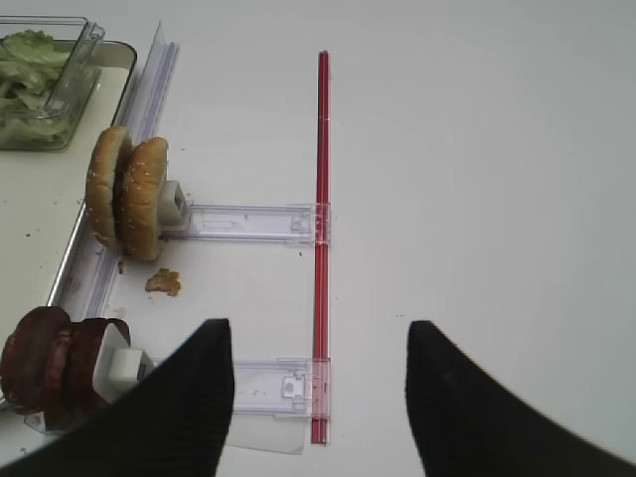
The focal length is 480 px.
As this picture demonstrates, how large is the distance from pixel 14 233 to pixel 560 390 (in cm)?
42.3

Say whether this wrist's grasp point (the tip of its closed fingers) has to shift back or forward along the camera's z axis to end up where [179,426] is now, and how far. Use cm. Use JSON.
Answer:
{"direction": "back", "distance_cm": 3.9}

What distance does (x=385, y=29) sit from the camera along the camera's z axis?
56.7 centimetres

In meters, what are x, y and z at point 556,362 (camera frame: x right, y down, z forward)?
(0.166, 0.098, 0.345)

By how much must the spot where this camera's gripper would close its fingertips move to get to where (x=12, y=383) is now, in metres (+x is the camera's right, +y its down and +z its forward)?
(-0.162, 0.051, 0.138)

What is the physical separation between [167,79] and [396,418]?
38.9 cm

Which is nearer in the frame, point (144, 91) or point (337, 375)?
point (337, 375)

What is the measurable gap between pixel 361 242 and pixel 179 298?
14.8 centimetres

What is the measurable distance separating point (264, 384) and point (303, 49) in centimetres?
37.0

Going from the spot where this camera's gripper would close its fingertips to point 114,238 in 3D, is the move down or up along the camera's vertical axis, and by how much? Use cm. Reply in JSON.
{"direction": "up", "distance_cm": 2.2}

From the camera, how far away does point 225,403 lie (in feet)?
0.362

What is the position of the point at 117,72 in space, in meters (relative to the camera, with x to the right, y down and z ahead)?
(-0.210, -0.157, 0.505)

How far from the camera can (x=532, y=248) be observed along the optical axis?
39.9 cm

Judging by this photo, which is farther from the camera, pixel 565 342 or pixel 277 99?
pixel 277 99

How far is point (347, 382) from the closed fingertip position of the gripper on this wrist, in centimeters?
22.5

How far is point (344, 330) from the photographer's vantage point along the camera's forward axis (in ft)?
1.155

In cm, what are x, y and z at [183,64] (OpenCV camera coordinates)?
(-14.5, -16.9, 51.7)

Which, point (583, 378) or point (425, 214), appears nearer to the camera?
point (583, 378)

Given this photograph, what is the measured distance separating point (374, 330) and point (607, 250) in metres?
0.209

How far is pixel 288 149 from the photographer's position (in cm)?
45.3

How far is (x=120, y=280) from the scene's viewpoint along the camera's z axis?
0.368 m

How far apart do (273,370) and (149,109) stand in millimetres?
288

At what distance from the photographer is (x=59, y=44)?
48.2cm

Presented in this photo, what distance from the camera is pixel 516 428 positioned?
72 mm

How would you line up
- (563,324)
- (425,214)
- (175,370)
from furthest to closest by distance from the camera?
(425,214) > (563,324) > (175,370)

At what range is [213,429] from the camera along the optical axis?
10.1cm

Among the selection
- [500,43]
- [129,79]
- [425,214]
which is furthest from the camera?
[500,43]
